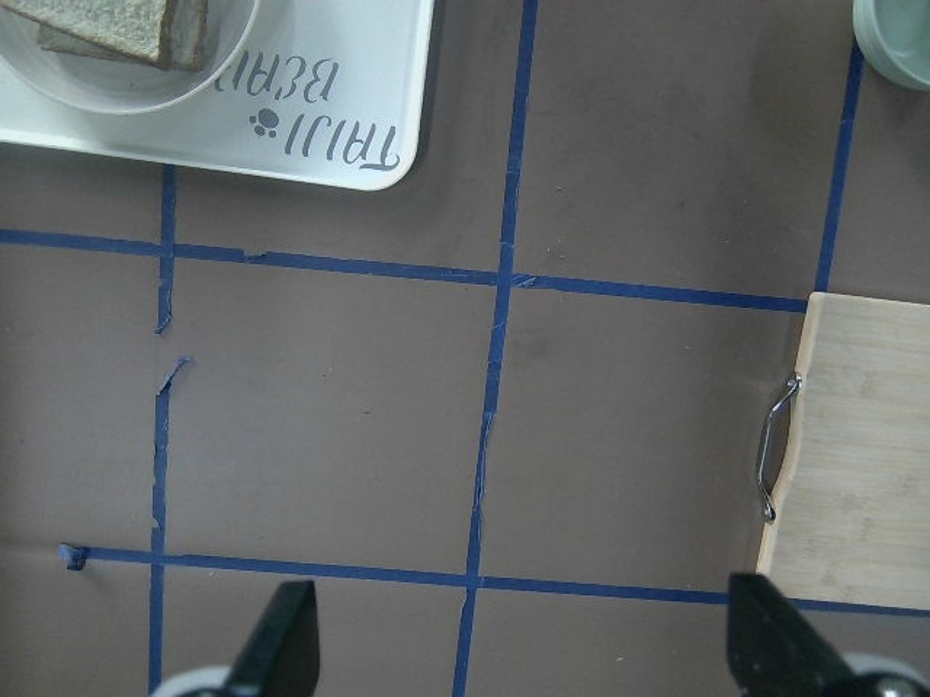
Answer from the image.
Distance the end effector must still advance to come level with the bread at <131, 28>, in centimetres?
29.0 cm
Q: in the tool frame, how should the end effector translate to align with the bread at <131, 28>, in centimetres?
22.8 cm left; 23.7 cm up
